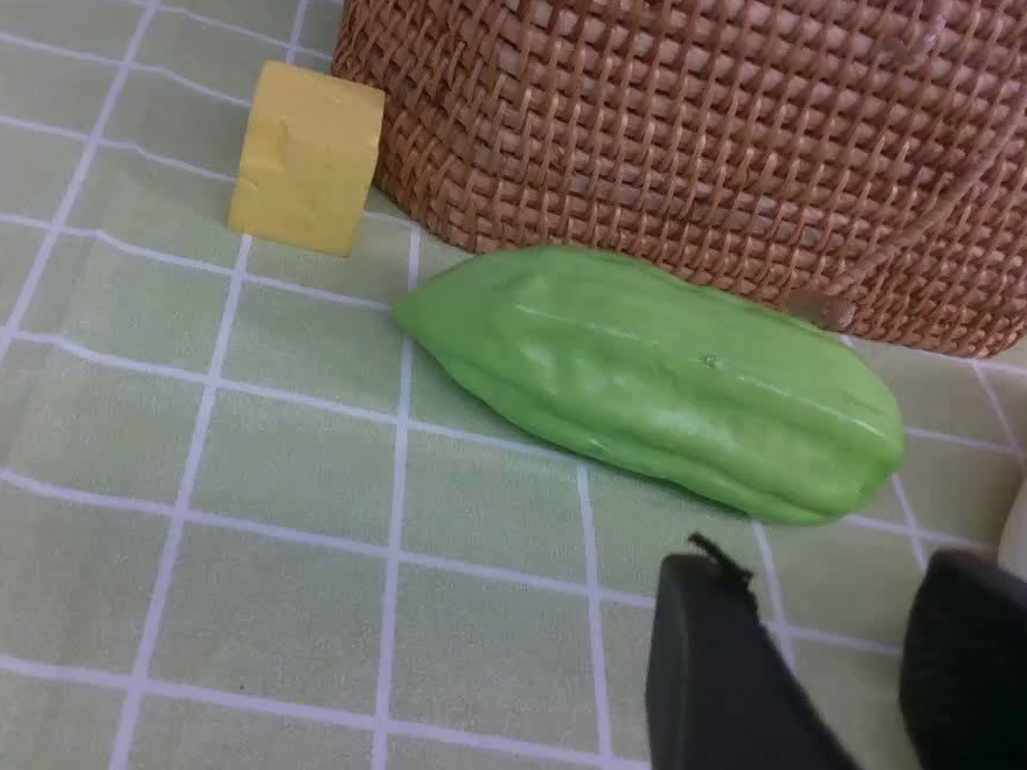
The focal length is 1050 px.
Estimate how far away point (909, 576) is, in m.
0.274
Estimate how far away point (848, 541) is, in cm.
27.6
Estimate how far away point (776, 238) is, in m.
0.307
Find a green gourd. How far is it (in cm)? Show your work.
Position in the image: (653, 377)
Edge pixels: (417, 288), (900, 464)
Span in pixels = sqrt((900 - 417)^2 + (464 - 288)^2) = 514 px
Real span ≈ 12.2 cm
Depth = focal length * real span / span in pixels = 1050 * 12.2 / 514 = 24.9 cm
